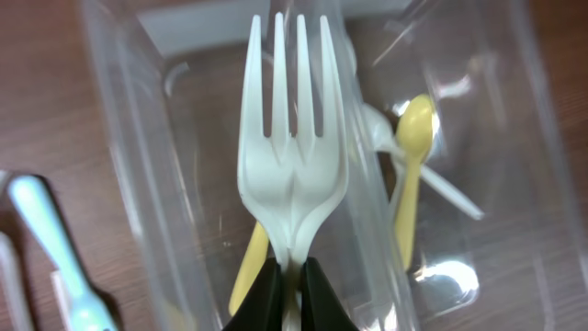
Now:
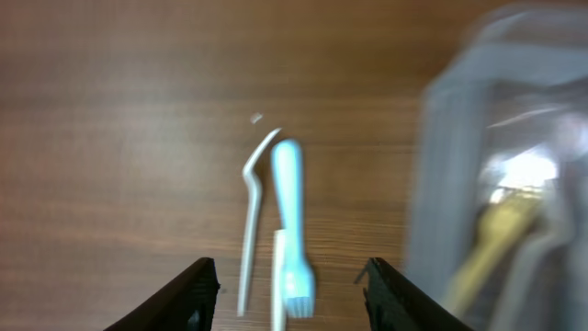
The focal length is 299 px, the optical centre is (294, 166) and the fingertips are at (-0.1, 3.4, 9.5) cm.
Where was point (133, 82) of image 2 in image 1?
out of view
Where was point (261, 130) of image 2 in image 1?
out of view
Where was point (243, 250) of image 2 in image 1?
[11, 316]
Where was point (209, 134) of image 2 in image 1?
out of view
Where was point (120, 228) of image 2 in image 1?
out of view
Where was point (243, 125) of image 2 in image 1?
out of view
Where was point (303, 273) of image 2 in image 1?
[96, 305]
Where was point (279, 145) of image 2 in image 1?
[15, 186]
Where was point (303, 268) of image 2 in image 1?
[94, 301]
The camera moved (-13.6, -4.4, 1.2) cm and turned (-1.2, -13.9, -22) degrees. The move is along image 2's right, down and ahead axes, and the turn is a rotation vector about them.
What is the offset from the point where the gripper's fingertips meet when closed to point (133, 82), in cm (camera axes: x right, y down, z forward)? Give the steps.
In image 1: out of view, so can't triangulate
Estimated depth ≈ 28.0 cm
Right of the camera = (x - centre x) × depth / focal length = (133 - 294) × 28.0 / 299 = -15.1 cm
Down from the camera = (y - centre y) × depth / focal length = (82 - 166) × 28.0 / 299 = -7.9 cm
Offset = (right, down, depth) - fingertips = (-15.1, -7.9, 28.0) - (-0.1, 3.4, 9.5) = (-15.0, -11.3, 18.5) cm
Between the fingers? no
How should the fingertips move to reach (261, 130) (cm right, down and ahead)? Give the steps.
In image 1: out of view, so can't triangulate
Estimated depth ≈ 27.2 cm
Right of the camera = (x - centre x) × depth / focal length = (261 - 294) × 27.2 / 299 = -3.0 cm
Down from the camera = (y - centre y) × depth / focal length = (130 - 166) × 27.2 / 299 = -3.3 cm
Offset = (right, down, depth) - fingertips = (-3.0, -3.3, 27.2) - (-0.1, 3.4, 9.5) = (-2.9, -6.7, 17.7) cm
Between the fingers? no
